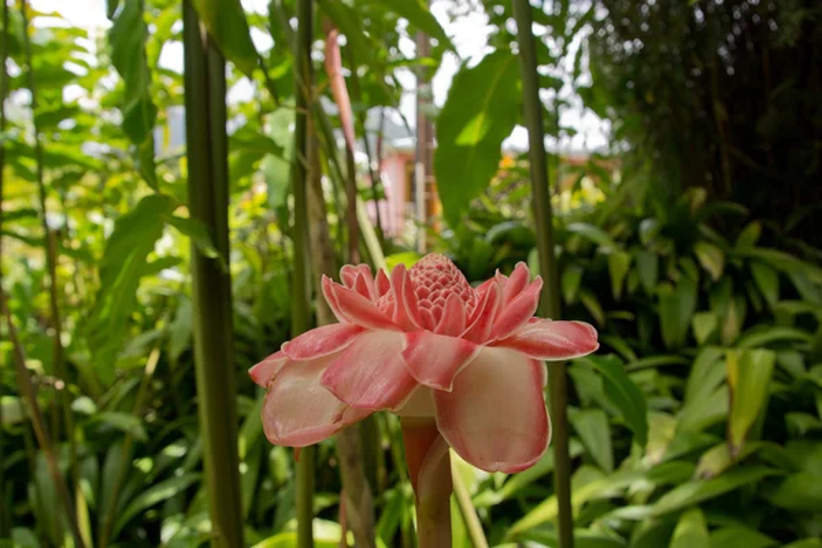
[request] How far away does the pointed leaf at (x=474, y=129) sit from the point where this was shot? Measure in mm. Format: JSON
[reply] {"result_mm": 713}
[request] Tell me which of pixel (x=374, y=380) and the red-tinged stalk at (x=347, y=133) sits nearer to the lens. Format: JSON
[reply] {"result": "pixel (x=374, y=380)"}
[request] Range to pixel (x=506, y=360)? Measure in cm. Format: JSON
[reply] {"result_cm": 38.2}
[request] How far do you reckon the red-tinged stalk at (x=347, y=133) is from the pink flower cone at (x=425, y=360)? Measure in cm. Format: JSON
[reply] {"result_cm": 34.1}
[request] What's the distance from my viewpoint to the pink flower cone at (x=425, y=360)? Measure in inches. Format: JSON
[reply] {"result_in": 14.4}
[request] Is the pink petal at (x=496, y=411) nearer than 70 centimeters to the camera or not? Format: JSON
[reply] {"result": true}
